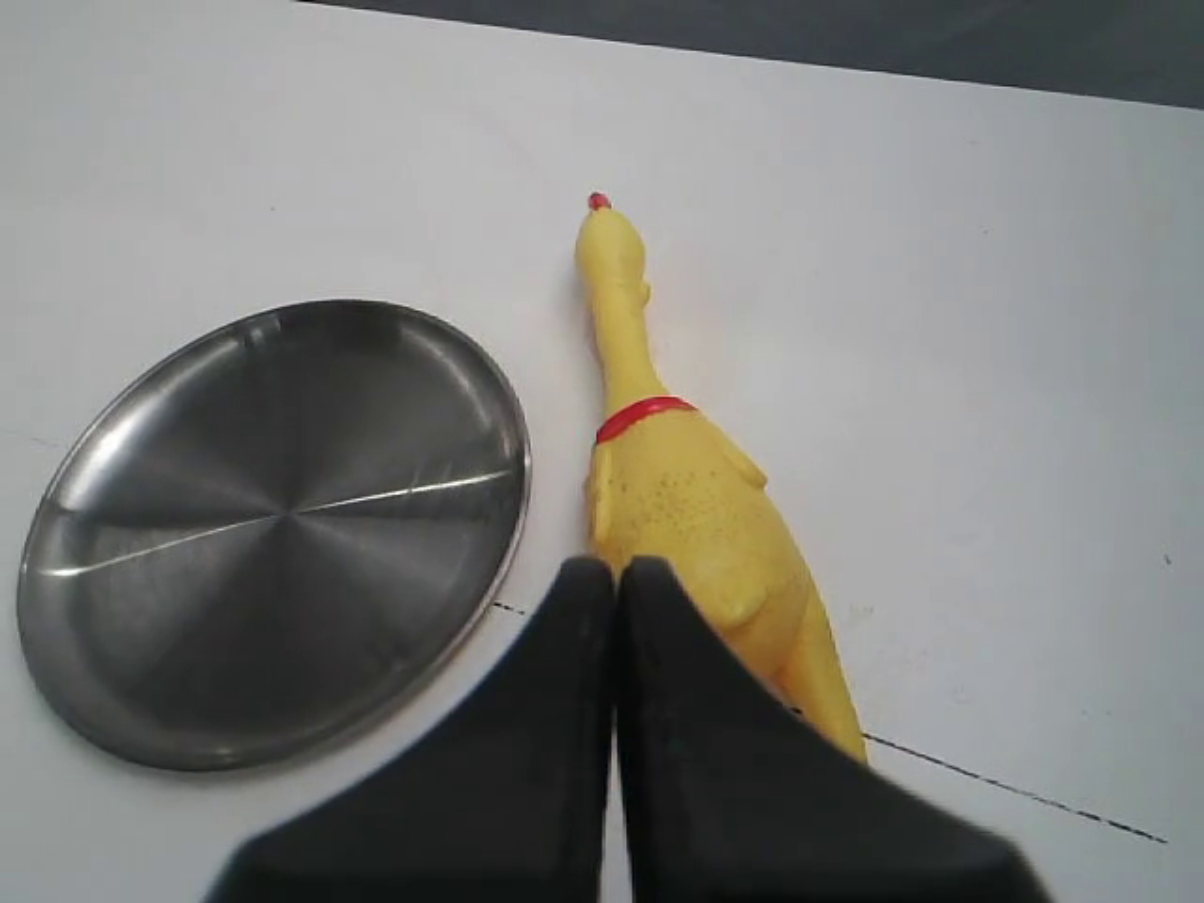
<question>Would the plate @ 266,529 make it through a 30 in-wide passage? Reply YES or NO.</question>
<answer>YES</answer>
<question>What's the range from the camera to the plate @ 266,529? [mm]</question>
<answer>476 mm</answer>
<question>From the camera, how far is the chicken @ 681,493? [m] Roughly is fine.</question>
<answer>0.37 m</answer>
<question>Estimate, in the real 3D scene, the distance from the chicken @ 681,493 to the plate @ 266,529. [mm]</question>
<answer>229 mm</answer>
